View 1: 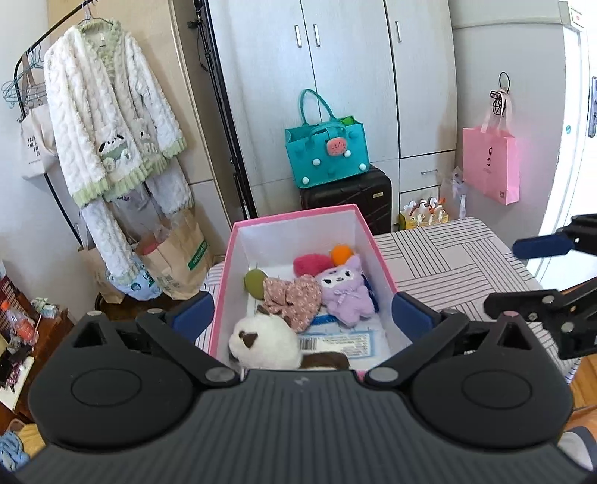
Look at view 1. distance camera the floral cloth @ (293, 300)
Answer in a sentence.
Looking through the camera, the floral cloth @ (293, 300) is about 374 millimeters away.
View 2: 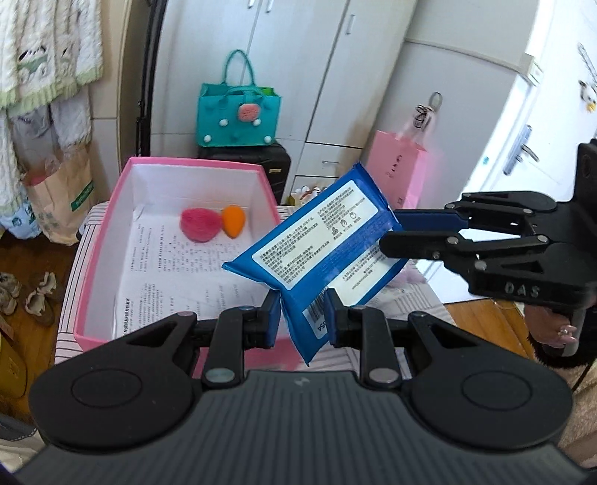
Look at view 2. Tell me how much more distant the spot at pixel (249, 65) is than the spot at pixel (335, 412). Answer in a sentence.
The extra depth of the spot at pixel (249, 65) over the spot at pixel (335, 412) is 883 millimeters.
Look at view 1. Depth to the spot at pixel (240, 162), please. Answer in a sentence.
From the lens, the spot at pixel (240, 162) is about 1052 millimeters away.
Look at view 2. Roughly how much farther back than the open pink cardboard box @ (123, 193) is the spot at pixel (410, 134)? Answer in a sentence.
From the camera, the spot at pixel (410, 134) is more distant than the open pink cardboard box @ (123, 193) by 738 millimeters.
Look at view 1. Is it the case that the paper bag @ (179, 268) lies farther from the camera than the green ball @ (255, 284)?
yep
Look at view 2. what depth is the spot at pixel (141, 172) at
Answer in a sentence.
Relative to the camera, the spot at pixel (141, 172) sits at a depth of 359 millimeters.
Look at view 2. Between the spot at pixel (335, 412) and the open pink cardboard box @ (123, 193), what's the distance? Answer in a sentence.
Going straight from the spot at pixel (335, 412) to the open pink cardboard box @ (123, 193) covers 376 millimeters.
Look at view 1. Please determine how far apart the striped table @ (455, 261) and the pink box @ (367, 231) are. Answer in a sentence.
The vector from the striped table @ (455, 261) to the pink box @ (367, 231) has a length of 204 millimeters.
